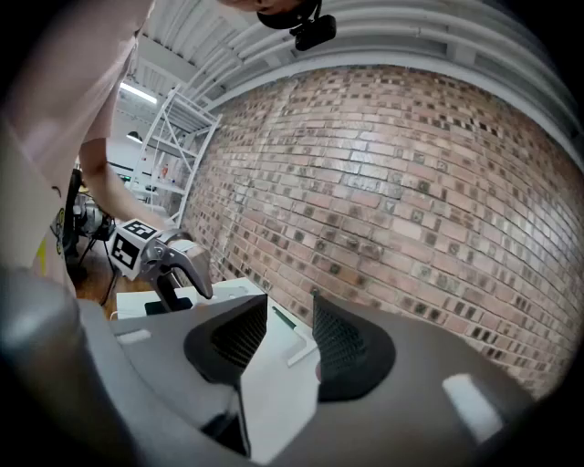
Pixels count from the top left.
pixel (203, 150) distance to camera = 1.177 m
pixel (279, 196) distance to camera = 0.662 m
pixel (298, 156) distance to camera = 0.624 m
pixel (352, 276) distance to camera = 0.467 m
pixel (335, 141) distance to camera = 0.536 m
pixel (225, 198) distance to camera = 0.898 m
